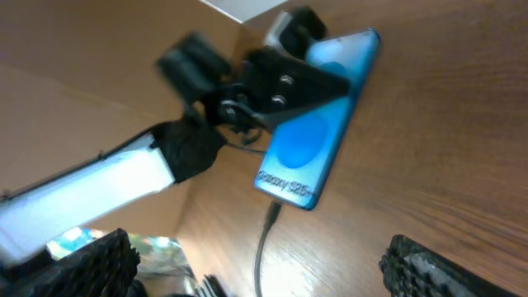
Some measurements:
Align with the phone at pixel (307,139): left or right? right
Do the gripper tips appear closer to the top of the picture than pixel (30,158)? no
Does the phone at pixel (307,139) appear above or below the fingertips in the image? above
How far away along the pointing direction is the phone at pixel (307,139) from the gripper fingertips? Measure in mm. about 128 millimetres
